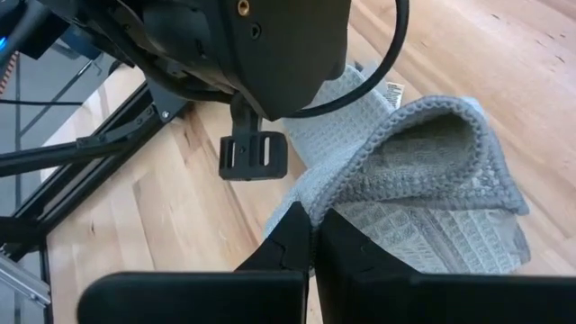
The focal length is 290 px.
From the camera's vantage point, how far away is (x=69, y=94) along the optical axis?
6.991 feet

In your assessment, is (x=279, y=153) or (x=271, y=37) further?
(x=279, y=153)

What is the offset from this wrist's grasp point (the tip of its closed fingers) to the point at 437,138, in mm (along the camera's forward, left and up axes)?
(11, -52, 29)

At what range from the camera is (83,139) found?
1.226 ft

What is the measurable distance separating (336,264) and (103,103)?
54.3cm

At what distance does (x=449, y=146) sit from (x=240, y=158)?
0.457ft

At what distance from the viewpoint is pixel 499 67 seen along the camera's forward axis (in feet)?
0.78

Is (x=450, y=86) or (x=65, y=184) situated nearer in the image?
(x=450, y=86)

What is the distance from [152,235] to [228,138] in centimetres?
21.1

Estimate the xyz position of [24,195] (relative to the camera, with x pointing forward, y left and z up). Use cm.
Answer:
(46.7, 41.8, -5.0)

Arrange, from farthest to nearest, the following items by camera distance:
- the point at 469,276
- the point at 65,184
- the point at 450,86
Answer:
the point at 65,184
the point at 450,86
the point at 469,276

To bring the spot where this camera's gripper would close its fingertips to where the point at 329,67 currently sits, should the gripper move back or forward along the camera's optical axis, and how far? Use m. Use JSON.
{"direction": "forward", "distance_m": 0.039}

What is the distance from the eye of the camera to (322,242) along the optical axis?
83 mm

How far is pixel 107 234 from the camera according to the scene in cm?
40.1

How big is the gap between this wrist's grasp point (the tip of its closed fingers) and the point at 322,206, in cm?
1.6

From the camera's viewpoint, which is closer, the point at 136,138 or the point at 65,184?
the point at 136,138

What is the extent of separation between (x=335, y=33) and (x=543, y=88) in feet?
0.62

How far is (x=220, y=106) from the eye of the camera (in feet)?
1.20

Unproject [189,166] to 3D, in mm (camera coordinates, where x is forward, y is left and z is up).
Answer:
(364, 118, -2)

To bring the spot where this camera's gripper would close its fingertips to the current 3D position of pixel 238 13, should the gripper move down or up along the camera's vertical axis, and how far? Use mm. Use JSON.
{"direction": "up", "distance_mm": 66}

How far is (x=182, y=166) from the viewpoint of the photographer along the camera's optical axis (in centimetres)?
36.9

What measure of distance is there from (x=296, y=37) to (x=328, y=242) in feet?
0.27

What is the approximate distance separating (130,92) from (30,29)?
0.32m

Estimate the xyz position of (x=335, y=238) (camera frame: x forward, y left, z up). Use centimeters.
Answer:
(7.7, -1.3, -1.9)

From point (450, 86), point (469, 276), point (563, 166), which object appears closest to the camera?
point (469, 276)

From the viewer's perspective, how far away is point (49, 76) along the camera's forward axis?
2.35 meters

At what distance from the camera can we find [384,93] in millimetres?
272
